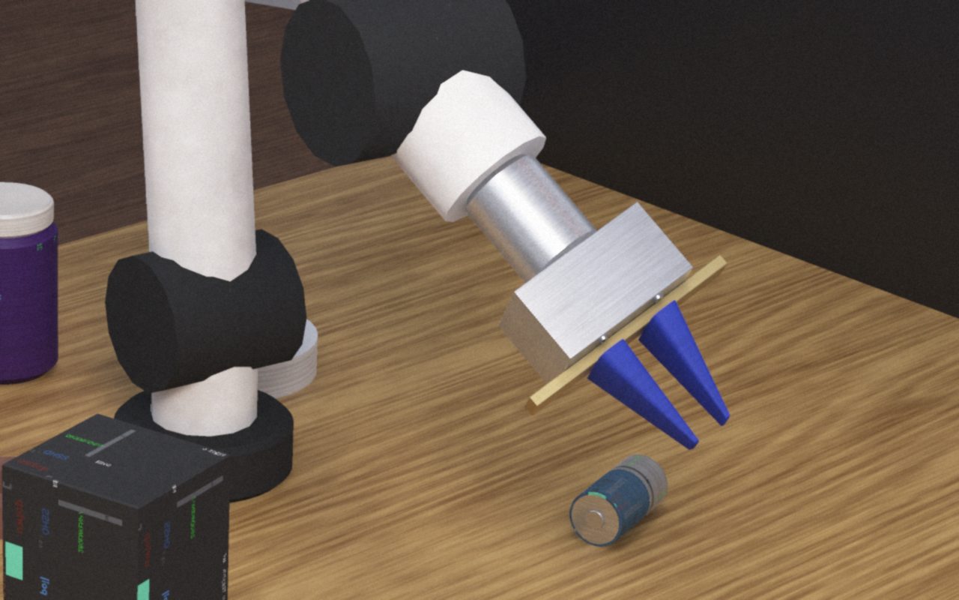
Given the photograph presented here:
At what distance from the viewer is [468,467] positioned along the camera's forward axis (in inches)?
74.05

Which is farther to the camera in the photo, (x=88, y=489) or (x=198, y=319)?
(x=198, y=319)

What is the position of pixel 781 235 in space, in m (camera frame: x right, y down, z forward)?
(0.212, -0.046, 2.232)

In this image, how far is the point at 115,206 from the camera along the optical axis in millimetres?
4627

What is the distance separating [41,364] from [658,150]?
542 millimetres

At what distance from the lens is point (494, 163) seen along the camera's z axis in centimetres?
146.7

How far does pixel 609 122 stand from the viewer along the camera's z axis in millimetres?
2326

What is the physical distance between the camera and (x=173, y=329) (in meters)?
1.771

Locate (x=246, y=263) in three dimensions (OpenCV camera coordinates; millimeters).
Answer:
(-132, -21, 1800)

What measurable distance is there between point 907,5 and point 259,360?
21.62 inches

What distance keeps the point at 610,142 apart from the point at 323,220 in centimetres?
22.8

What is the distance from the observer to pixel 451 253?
86.77 inches

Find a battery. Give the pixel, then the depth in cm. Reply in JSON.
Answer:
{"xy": [618, 500], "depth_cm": 178.1}

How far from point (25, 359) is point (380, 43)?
0.570 metres

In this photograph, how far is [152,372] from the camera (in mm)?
1800

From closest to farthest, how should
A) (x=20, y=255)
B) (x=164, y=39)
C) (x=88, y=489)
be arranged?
(x=88, y=489) → (x=164, y=39) → (x=20, y=255)

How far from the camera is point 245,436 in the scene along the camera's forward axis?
1.823 m

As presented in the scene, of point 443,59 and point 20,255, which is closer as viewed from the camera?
point 443,59
